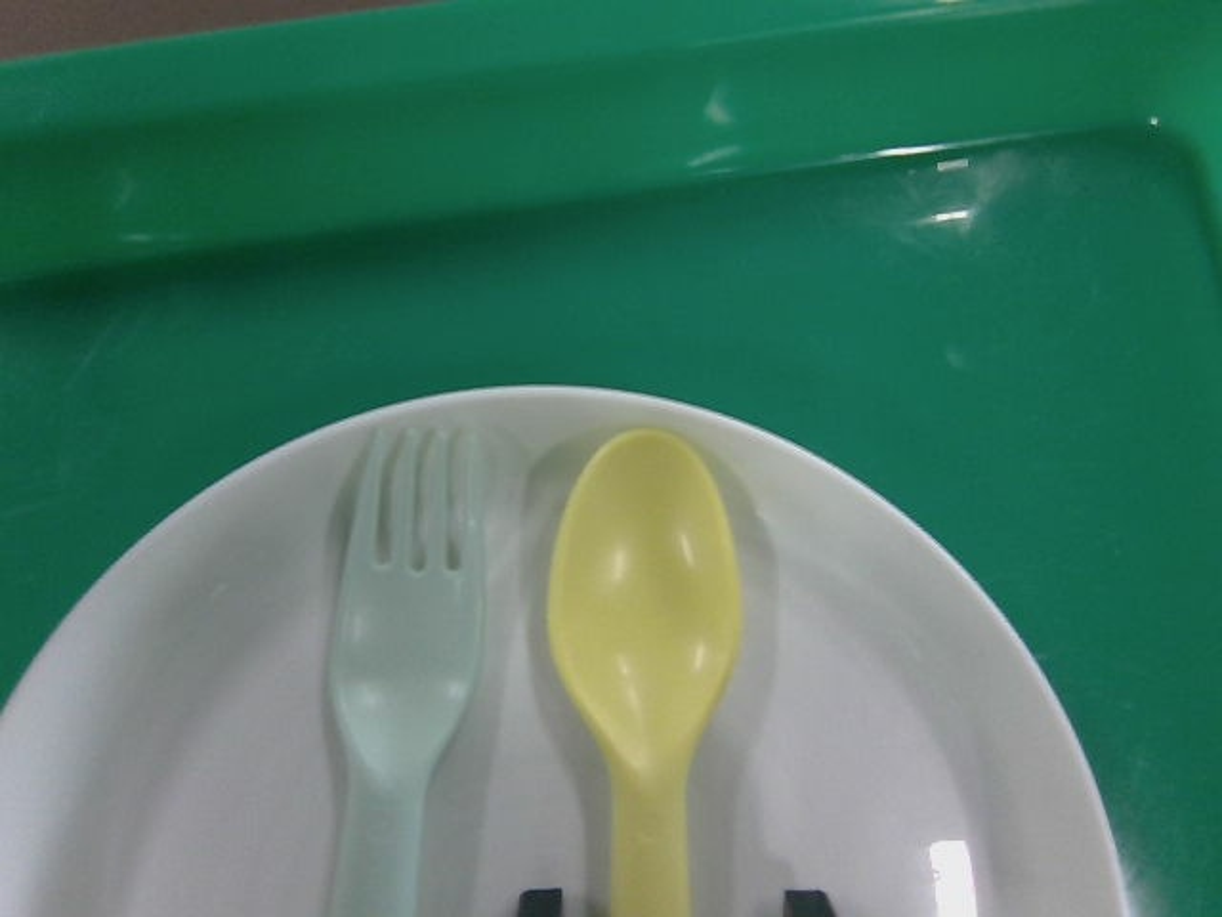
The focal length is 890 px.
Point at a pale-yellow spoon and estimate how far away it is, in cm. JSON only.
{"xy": [648, 612], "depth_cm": 15.1}
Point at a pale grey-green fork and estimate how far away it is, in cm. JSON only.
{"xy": [405, 633], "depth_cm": 15.1}
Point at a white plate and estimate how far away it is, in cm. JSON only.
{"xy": [898, 726], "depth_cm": 15.6}
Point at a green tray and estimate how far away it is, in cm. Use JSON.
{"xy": [764, 287], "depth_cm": 17.1}
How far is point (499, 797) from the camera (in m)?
0.154
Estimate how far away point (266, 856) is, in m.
0.152
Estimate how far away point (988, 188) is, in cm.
17.5
